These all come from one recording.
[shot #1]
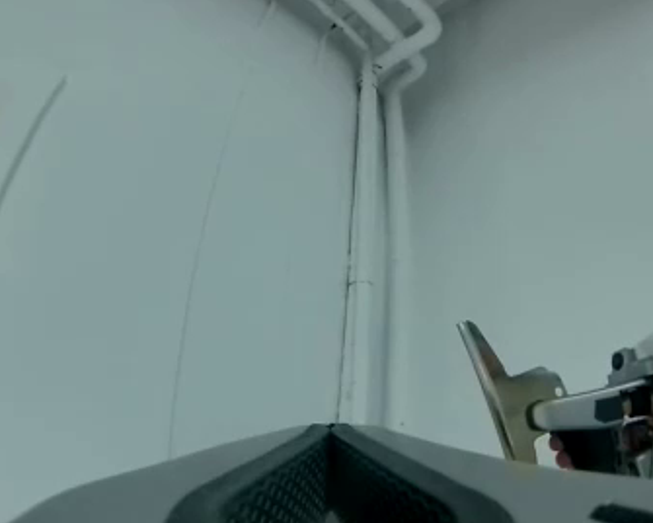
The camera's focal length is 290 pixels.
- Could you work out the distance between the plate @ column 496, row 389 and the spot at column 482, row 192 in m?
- About 1.031 m.
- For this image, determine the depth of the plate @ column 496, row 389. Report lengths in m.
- About 0.228 m.
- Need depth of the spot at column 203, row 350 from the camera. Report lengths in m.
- About 0.642 m.
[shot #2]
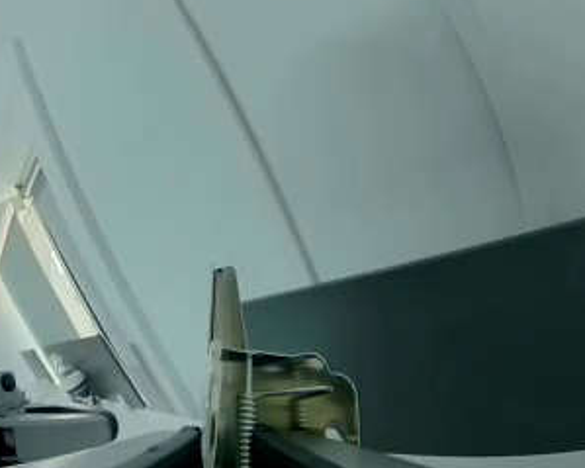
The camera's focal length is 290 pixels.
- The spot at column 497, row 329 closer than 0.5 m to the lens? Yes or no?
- Yes.
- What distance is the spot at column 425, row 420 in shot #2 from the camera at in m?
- About 0.270 m.
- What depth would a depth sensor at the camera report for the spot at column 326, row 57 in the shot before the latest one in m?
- About 1.212 m.
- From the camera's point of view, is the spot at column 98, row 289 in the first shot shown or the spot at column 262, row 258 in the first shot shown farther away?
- The spot at column 262, row 258 in the first shot shown.
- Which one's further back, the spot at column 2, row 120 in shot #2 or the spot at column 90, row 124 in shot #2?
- The spot at column 2, row 120 in shot #2.
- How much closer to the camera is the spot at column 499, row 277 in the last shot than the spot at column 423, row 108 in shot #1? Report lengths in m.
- 1.198 m.
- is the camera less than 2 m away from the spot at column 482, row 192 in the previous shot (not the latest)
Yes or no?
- Yes.
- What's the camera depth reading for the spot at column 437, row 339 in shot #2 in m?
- About 0.246 m.
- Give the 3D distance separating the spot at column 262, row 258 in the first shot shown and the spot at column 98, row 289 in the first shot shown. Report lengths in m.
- About 0.412 m.
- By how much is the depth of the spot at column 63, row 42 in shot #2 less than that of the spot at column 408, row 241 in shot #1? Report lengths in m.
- 0.610 m.
